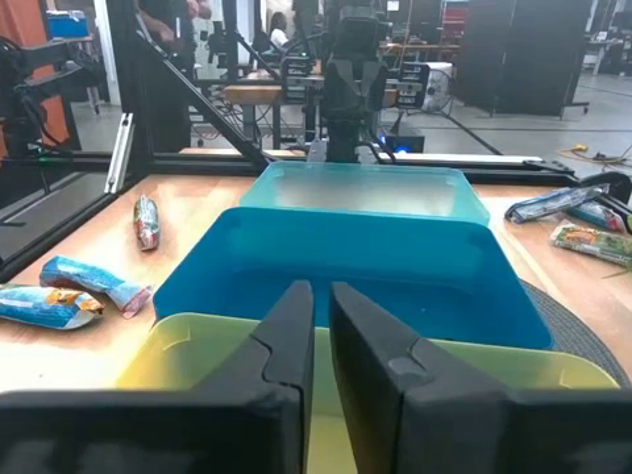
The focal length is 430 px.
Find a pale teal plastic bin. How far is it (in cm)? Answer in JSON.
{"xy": [420, 191], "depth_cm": 49.0}
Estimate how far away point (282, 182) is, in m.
0.52
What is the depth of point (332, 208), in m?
0.45
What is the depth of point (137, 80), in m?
0.71
